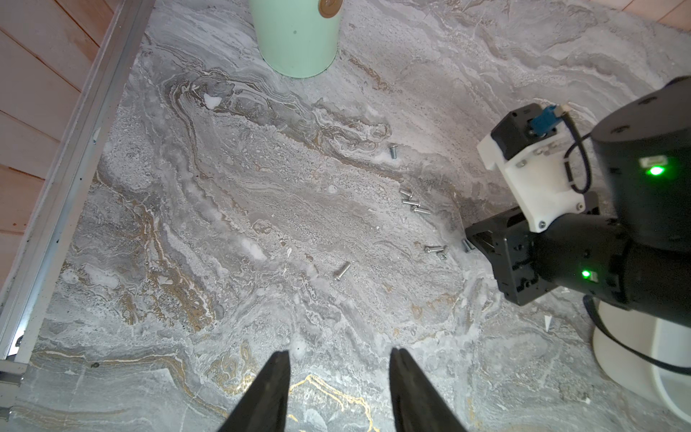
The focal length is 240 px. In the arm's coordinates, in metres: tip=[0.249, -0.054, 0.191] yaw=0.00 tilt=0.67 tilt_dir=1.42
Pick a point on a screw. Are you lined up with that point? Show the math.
Screw: pixel (339, 273)
Going straight down, the gripper lands at: (321, 301)
Offset right in the image ≈ 0.020 m
Offset up in the image ≈ 0.029 m
Image right, in the arm's axes = (cos(yaw), sin(yaw)) = (cos(0.00), sin(0.00)) = (1.000, 0.000)
Image up, in the arm's axes = (-sin(yaw), cos(yaw)) = (0.000, 1.000)
Move = offset right · image right + offset up · image up = 0.020 · (1.000, 0.000) + 0.029 · (0.000, 1.000) = (0.020, 0.029) m
Target = tip + move = (0.249, -0.054) + (0.020, 0.029) = (0.269, -0.025) m
Distance to move = √(0.020² + 0.029²) = 0.035 m
Lined up (within 0.02 m)? 0.035 ≥ 0.02, so no
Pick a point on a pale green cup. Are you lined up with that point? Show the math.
Pale green cup: pixel (296, 26)
Going straight down, the gripper lands at: (321, 301)
Offset right in the image ≈ -0.032 m
Offset up in the image ≈ 0.261 m
Image right, in the arm's axes = (cos(yaw), sin(yaw)) = (cos(0.00), sin(0.00)) = (1.000, 0.000)
Image up, in the arm's axes = (-sin(yaw), cos(yaw)) = (0.000, 1.000)
Move = offset right · image right + offset up · image up = -0.032 · (1.000, 0.000) + 0.261 · (0.000, 1.000) = (-0.032, 0.261) m
Target = tip + move = (0.249, -0.054) + (-0.032, 0.261) = (0.217, 0.207) m
Distance to move = √((-0.032)² + 0.261²) = 0.263 m
Lined up (within 0.02 m)? 0.263 ≥ 0.02, so no
